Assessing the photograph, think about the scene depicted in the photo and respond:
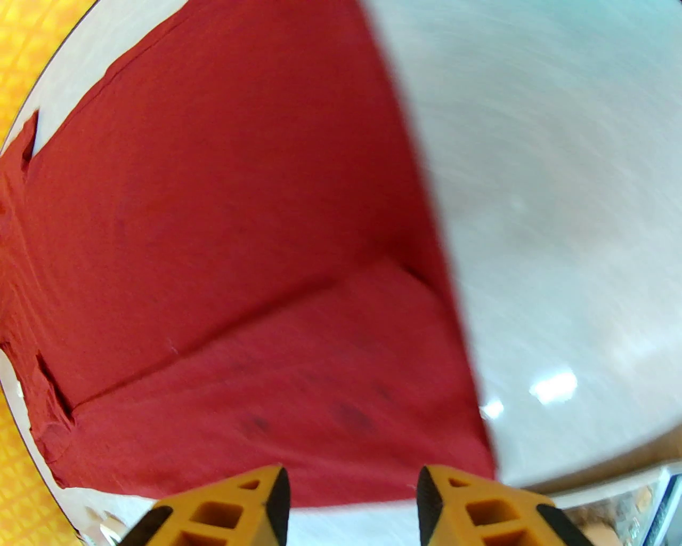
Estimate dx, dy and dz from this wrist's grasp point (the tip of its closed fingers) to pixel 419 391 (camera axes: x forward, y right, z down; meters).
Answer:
(0.083, 0.036, 0.002)

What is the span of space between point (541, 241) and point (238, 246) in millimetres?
155

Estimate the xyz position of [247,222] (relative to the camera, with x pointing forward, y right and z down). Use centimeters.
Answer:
(18.6, -5.1, -3.7)

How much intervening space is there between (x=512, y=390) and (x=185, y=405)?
0.206 m

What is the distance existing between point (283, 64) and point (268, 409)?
0.199 metres

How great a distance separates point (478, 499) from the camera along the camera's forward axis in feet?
0.219

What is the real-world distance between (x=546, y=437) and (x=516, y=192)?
128 millimetres

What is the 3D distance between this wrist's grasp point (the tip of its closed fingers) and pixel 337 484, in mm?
124

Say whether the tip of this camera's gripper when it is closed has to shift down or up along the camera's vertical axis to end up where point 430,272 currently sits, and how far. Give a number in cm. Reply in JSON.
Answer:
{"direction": "up", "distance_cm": 5.8}

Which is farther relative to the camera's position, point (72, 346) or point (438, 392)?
point (72, 346)

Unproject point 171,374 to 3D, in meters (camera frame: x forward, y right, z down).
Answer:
(0.220, -0.118, 0.057)

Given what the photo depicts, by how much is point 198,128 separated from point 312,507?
0.251m

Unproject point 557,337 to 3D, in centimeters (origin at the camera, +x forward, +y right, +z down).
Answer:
(15.0, 10.4, 2.3)

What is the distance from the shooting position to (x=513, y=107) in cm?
13.9

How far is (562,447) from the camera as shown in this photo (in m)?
0.154

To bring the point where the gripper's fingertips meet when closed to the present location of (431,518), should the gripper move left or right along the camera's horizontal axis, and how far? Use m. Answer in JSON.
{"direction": "right", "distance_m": 0.019}

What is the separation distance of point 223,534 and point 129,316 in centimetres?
21.7

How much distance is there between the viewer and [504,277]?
15.4 centimetres

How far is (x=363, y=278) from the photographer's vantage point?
173mm

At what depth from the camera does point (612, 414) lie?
0.143 metres

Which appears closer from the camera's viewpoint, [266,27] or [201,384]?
[266,27]

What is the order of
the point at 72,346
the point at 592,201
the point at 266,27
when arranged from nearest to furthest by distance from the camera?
the point at 592,201
the point at 266,27
the point at 72,346

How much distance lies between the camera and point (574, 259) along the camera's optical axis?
142 millimetres

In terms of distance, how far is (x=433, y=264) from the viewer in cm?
16.2

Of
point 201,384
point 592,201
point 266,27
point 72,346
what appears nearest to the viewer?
point 592,201

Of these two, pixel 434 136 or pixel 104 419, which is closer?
pixel 434 136

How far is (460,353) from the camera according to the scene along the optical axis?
165 millimetres
